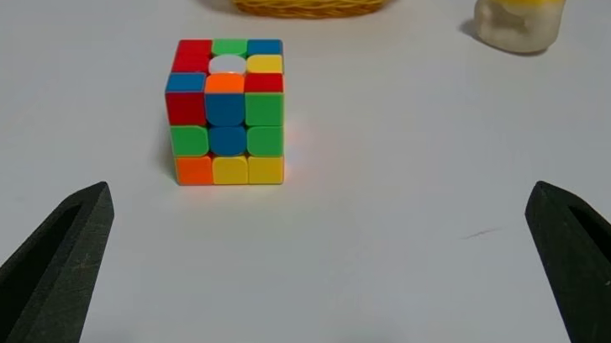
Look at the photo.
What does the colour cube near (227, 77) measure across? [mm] approx. 56mm
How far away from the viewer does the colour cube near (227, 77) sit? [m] approx. 0.264m
